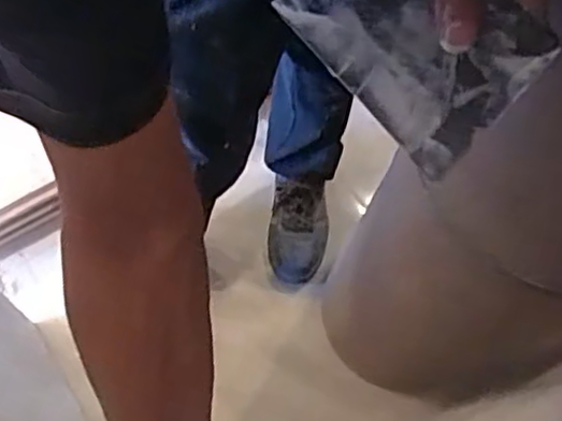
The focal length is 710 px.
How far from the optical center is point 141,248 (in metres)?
0.40

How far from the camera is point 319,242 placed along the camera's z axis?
4.107ft

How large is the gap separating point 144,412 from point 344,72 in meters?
0.23

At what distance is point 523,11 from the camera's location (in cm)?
38.0

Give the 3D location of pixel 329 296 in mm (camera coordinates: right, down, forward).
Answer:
(80, 148, 1225)

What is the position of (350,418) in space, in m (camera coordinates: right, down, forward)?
(0.136, 0.414, 1.435)

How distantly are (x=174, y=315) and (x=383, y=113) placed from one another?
0.17m

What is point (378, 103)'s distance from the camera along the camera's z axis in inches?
15.70

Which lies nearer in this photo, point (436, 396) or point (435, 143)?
point (435, 143)

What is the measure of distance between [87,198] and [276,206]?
876 mm

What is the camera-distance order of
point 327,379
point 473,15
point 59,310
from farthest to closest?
1. point 327,379
2. point 59,310
3. point 473,15

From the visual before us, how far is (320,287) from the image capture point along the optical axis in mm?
1272

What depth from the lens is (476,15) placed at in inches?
14.97

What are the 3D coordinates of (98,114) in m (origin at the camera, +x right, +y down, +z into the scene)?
(-0.089, -0.047, 0.335)

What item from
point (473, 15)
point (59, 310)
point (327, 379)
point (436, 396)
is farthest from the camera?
point (327, 379)

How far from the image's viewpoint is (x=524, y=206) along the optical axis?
23.33 inches

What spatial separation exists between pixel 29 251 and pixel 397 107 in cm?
97.5

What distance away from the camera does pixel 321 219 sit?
49.37 inches

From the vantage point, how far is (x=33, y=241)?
48.28 inches

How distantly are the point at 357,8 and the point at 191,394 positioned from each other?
0.831 feet

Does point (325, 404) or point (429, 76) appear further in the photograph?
point (325, 404)

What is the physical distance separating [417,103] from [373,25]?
2.03 inches

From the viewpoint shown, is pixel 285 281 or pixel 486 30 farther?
pixel 285 281
